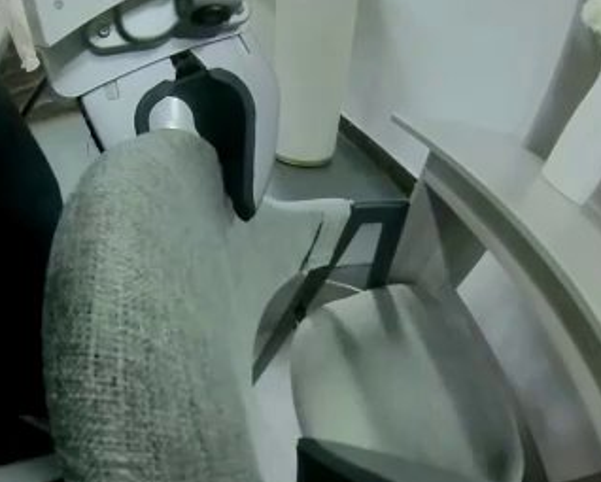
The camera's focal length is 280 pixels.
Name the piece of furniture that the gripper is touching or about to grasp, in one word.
Chair
Kindly provide the distance between the spot at pixel [252, 201] and the seat @ [401, 365]. [cm] Number only.
38.4
Identify whichever of the seat @ [401, 365] and the spot at pixel [223, 99] lies farther from the camera.
seat @ [401, 365]
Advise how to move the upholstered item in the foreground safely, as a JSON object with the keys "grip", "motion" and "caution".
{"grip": "firmly on the top edge of the backrest", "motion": "pull slowly and steadily away from the table", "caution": "avoid tipping it or knocking the table"}
Which one is more distant from the lens: the spot at pixel [441, 411] or the spot at pixel [439, 210]?
spot at pixel [439, 210]
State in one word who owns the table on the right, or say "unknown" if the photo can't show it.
Unknown
How far from the camera would you say the spot at pixel [324, 458] is (cm)? Number only.
6.8
